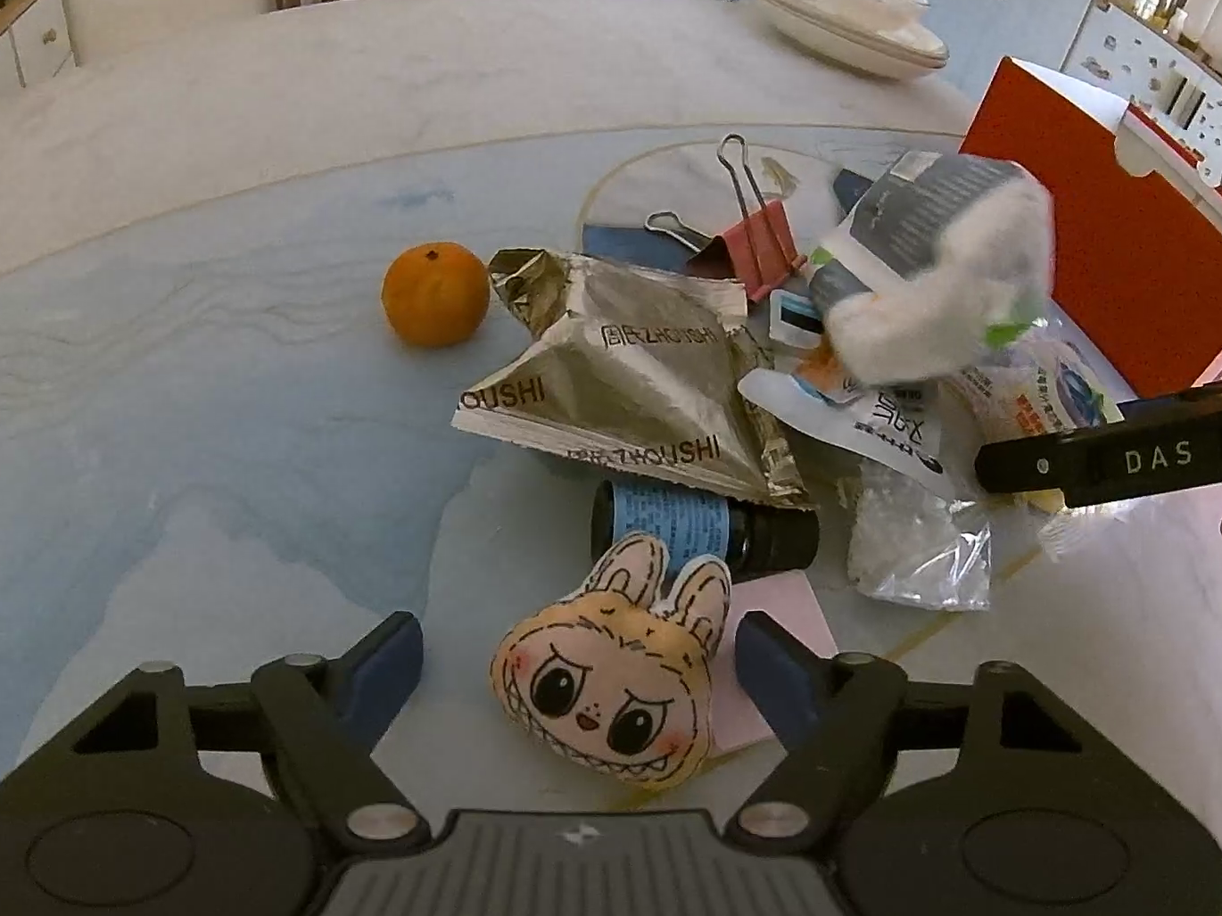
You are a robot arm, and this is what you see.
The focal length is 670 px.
Operator: If a cord tied at the lens exactly reached the plush doll, would it be too short for the orange seen at (434, 287)?
Robot: yes
Operator: Assuming identical actual sizes, which would cover more pixels: the orange seen at (434, 287) or the plush doll?
Robot: the plush doll
Operator: After turning the image a quarter turn counterclockwise, would the orange seen at (434, 287) sit above or below the silver foil snack packet seen at (628, 375)?
Robot: below
